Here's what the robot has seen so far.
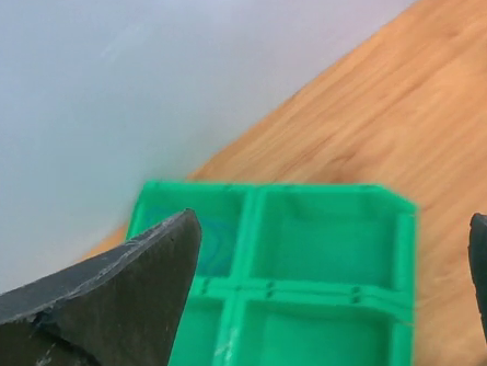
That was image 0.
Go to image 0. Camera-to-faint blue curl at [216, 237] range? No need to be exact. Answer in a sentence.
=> The faint blue curl at [216, 237] sits about 0.63 meters away.
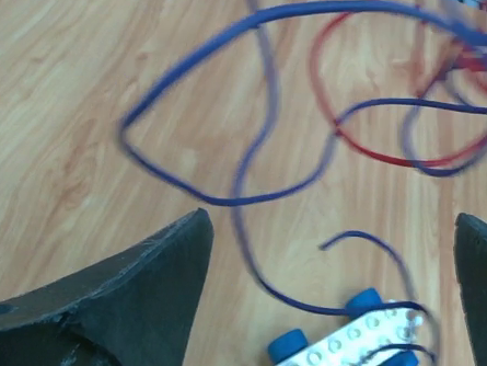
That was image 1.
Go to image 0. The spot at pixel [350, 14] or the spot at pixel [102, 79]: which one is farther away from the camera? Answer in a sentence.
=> The spot at pixel [350, 14] is more distant.
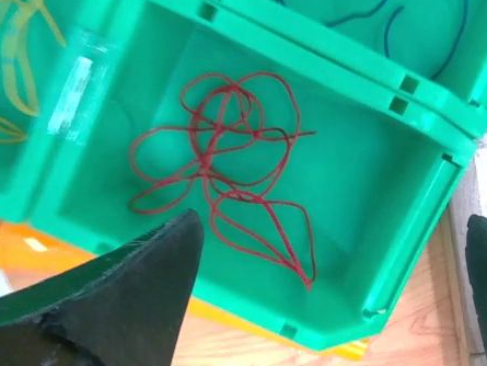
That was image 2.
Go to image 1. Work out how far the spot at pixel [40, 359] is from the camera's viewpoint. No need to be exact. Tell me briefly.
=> 0.07 meters or so.
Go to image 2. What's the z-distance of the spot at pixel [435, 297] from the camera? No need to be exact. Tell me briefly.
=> About 0.28 meters from the camera.
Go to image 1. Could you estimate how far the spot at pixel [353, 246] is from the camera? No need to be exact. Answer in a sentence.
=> That's 0.38 meters.
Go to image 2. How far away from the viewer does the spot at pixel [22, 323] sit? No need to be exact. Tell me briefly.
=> 0.07 meters.
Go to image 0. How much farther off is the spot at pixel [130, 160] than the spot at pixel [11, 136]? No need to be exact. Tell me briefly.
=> Roughly 0.10 meters.
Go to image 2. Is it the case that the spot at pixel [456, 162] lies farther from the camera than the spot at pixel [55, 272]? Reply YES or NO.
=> NO
